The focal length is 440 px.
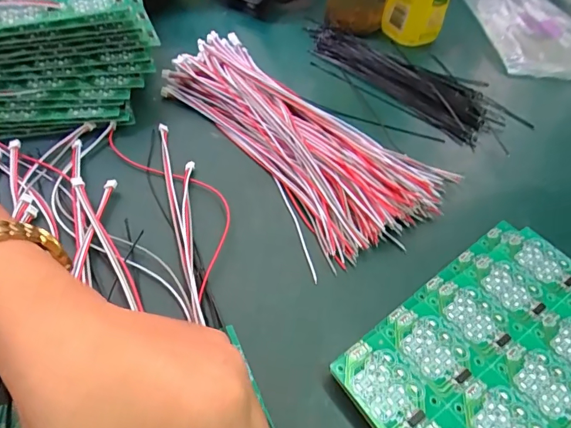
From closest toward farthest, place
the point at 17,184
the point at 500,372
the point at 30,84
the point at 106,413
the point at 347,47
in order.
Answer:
1. the point at 106,413
2. the point at 500,372
3. the point at 17,184
4. the point at 30,84
5. the point at 347,47

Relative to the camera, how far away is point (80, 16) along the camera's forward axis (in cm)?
32.6

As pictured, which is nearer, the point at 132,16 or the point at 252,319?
the point at 252,319

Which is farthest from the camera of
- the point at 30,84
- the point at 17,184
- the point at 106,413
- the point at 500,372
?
the point at 30,84

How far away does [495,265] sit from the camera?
28.9 centimetres

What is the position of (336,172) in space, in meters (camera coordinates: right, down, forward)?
(0.039, -0.031, 0.331)

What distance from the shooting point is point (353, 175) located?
1.073 ft

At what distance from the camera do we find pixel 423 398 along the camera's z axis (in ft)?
0.738

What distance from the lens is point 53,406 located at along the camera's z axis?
151 mm

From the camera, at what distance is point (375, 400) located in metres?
0.222

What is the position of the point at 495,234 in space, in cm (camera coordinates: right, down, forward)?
(15.6, 1.6, 32.4)

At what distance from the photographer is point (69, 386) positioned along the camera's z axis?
0.152 metres

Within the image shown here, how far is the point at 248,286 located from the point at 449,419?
0.135m

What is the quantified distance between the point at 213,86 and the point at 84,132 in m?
0.114

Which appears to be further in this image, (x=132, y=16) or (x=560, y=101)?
(x=560, y=101)

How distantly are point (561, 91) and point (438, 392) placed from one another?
446 mm

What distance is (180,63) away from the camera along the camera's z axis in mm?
393

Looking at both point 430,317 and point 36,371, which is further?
point 430,317

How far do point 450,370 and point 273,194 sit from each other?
0.169 metres

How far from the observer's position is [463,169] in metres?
0.376

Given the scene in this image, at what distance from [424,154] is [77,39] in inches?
11.90

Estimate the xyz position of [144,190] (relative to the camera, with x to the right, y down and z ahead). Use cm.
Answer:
(-10.5, -1.7, 32.3)

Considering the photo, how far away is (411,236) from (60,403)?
243 mm
